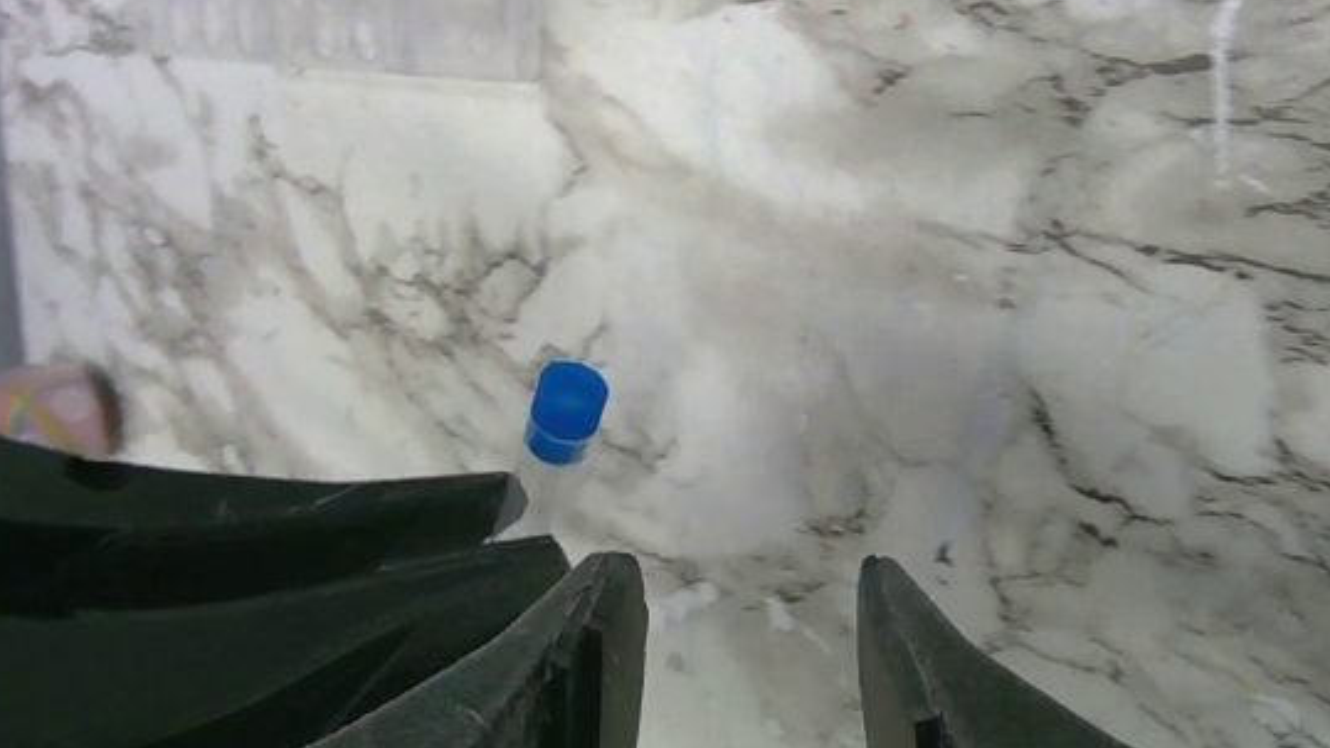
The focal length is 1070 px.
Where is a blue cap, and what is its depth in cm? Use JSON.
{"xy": [573, 391], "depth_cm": 19.0}
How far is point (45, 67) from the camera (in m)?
0.438
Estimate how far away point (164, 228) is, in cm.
39.4
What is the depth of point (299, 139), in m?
0.317
